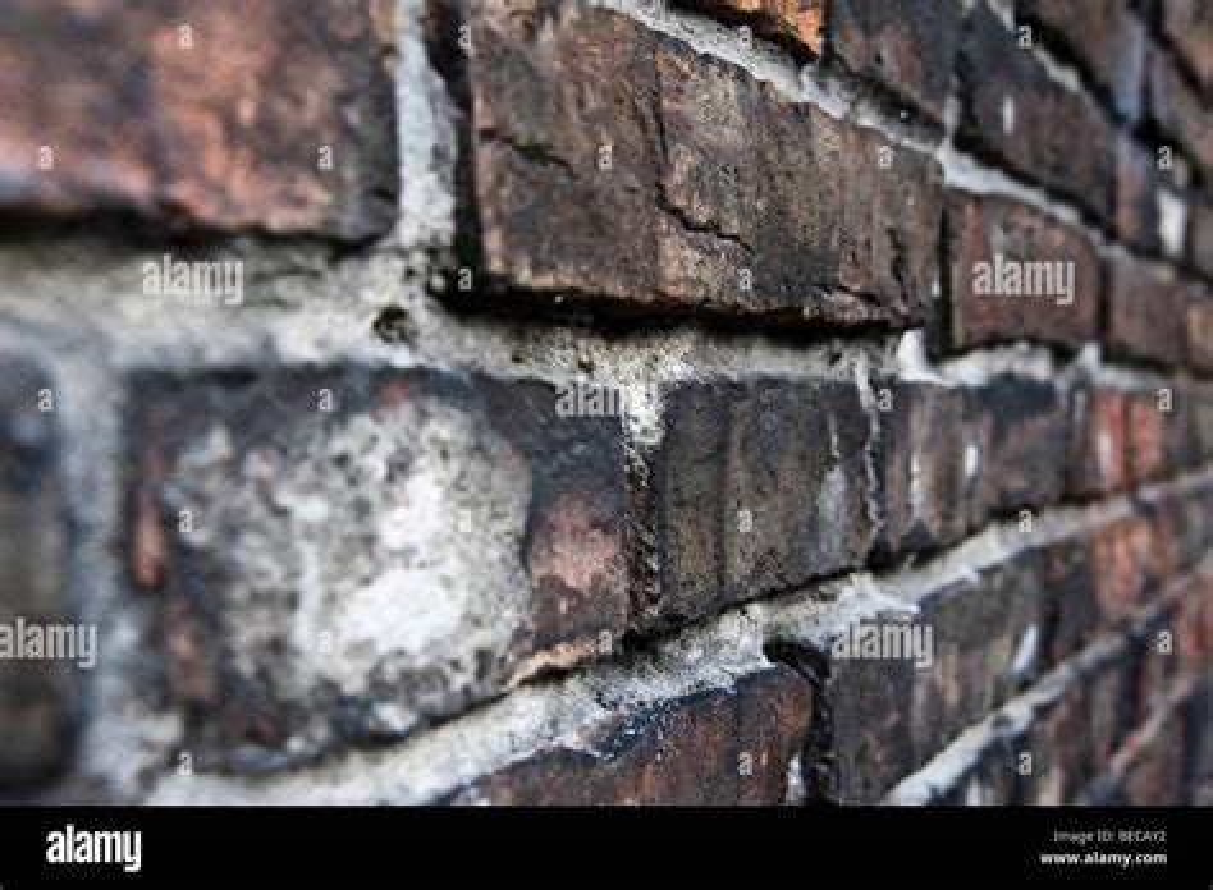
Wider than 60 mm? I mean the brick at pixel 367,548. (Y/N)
Y.
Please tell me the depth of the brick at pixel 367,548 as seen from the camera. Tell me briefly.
Relative to the camera, the brick at pixel 367,548 sits at a depth of 441 mm.
